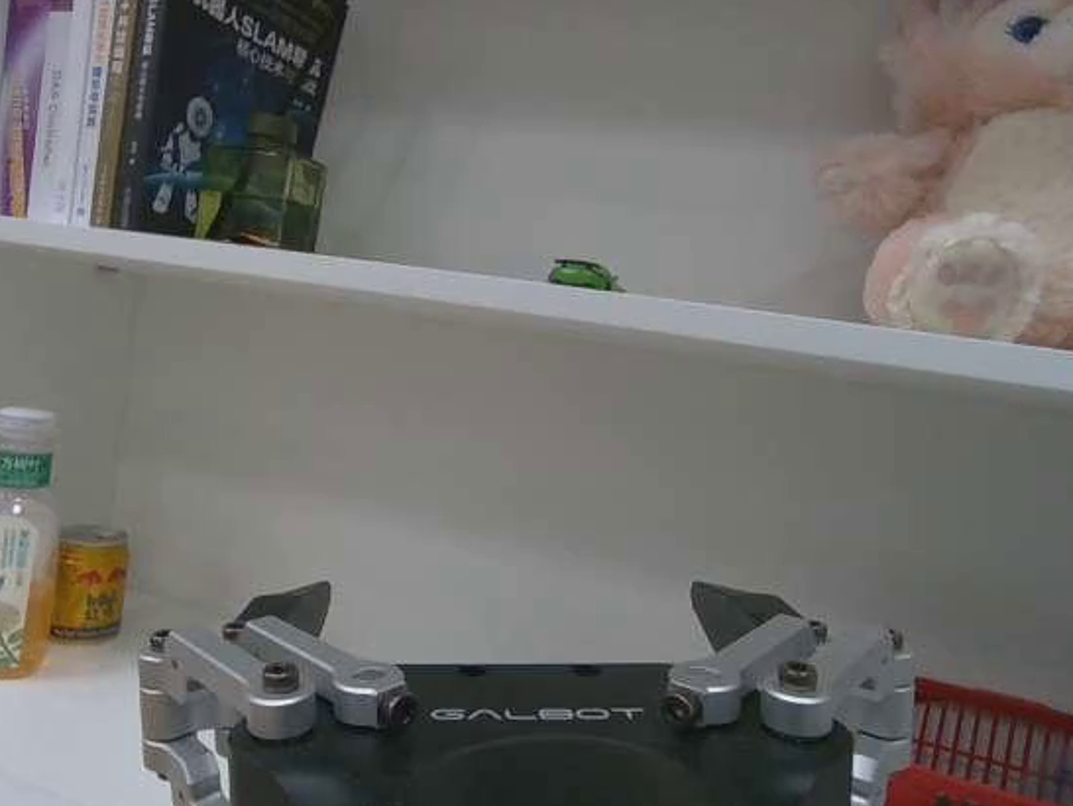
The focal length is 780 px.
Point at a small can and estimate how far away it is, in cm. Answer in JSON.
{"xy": [93, 584], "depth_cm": 65.3}
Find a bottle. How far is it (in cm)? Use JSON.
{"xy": [8, 571], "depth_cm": 57.0}
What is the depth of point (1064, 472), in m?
0.547
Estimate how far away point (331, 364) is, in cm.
73.1
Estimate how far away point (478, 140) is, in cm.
67.7
